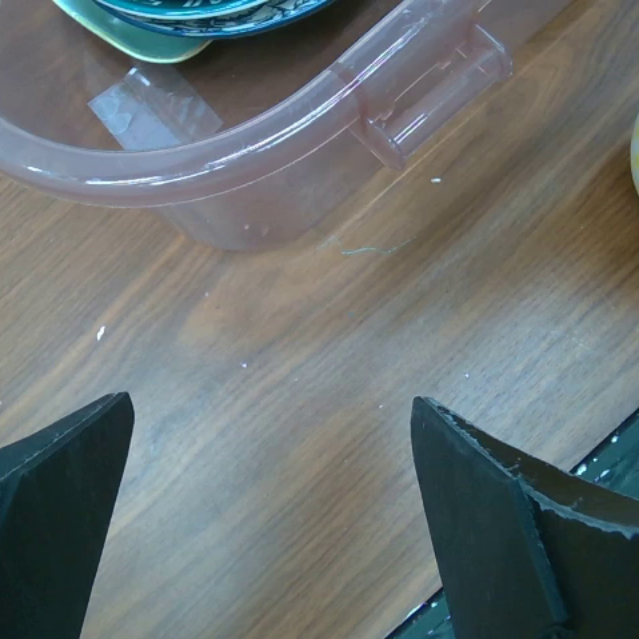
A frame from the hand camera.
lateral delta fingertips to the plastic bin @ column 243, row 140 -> Should be 6 mm left.
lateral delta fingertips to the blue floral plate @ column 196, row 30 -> Should be 43 mm left.
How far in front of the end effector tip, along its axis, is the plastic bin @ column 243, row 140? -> That'd be 51 mm.
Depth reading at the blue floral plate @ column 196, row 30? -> Approximately 266 mm.
